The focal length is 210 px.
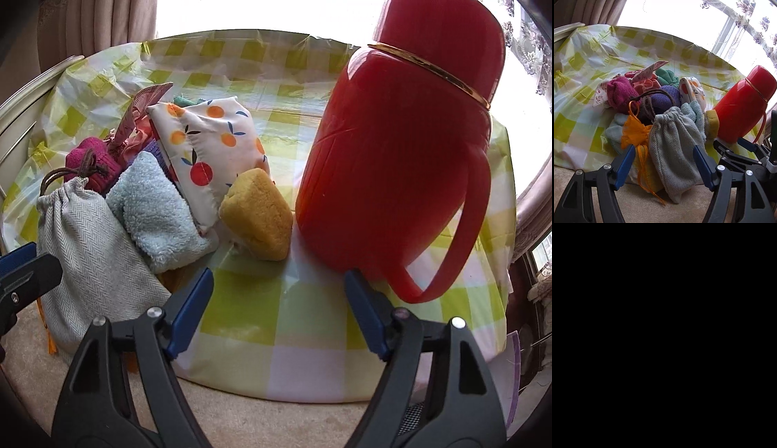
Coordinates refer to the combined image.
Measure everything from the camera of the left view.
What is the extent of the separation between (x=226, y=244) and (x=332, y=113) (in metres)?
0.136

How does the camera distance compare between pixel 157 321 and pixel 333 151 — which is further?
pixel 333 151

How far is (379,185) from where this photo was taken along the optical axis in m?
0.107

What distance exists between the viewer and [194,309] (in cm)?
8.6

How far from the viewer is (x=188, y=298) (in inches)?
3.32

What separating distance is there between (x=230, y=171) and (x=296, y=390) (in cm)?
17.6

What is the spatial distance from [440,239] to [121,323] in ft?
1.015

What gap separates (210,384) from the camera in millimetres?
106

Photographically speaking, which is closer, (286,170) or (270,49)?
(286,170)

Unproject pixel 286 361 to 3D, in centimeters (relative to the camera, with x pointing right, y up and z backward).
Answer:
(0.5, -10.5, -12.5)

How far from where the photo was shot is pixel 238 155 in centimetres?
17.1

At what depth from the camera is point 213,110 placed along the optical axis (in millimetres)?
172

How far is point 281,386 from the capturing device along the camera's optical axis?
0.112 meters

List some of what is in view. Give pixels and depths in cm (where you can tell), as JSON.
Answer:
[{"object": "yellow sponge", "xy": [258, 216], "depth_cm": 14.2}, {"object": "grey herringbone drawstring bag", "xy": [92, 248]}, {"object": "light blue towel", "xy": [155, 214], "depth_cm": 11.8}, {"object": "green-and-white plastic cloth", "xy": [240, 309], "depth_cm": 14.7}, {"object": "tall red flask", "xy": [396, 155], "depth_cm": 9.3}, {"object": "fruit-print pouch", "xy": [210, 151], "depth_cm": 15.8}]

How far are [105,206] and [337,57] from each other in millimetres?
537

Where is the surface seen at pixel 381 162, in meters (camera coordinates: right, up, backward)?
(0.054, 0.028, -0.100)

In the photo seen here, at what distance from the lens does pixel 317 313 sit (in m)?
0.152
